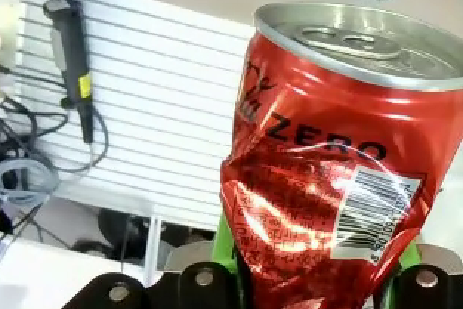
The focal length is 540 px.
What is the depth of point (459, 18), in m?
0.605
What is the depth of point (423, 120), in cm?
10.6
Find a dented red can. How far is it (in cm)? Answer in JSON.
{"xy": [332, 192], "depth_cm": 10.9}
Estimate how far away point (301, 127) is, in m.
0.108
